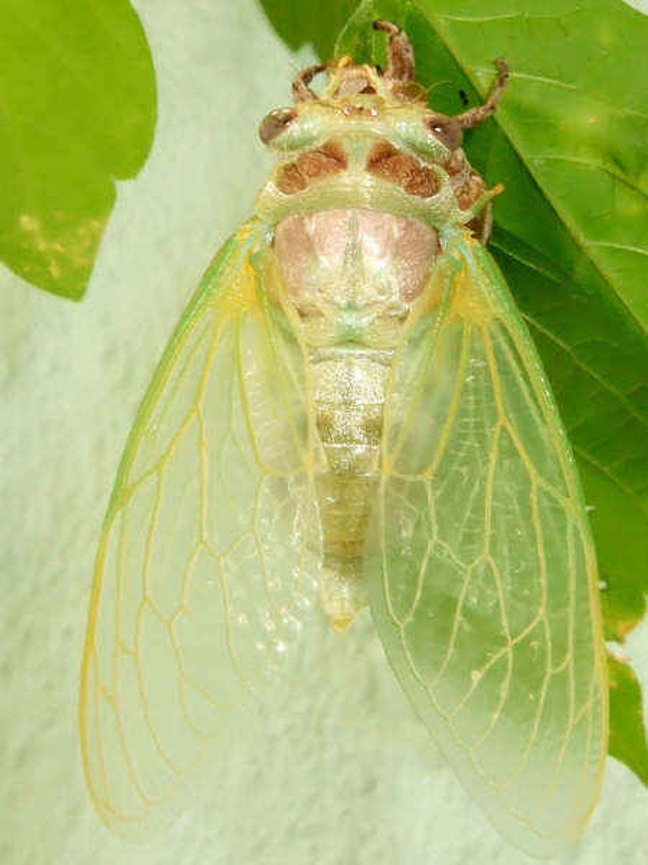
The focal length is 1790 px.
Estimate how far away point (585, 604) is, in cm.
9.9
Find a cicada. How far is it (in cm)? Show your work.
Position in the image: (352, 477)
Edges: (380, 22), (490, 818)
Apparent size = √((490 - 380)² + (818 - 22)²) = 804 px
Actual size ≈ 4.6 cm
Depth = focal length × actual size / apparent size = 1790 × 4.6 / 804 = 10.2 cm
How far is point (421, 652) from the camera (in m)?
0.101
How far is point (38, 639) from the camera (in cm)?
13.9
